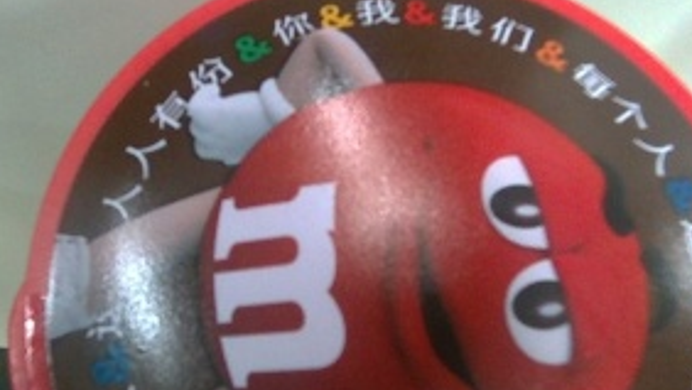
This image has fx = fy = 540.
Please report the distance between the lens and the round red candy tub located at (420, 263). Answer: Roughly 1.6 inches
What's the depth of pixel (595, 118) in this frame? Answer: Roughly 1.8 inches
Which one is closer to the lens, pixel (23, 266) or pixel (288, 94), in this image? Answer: Pixel (288, 94)
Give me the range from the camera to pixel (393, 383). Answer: Roughly 1.5 inches
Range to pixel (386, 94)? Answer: Roughly 1.8 inches
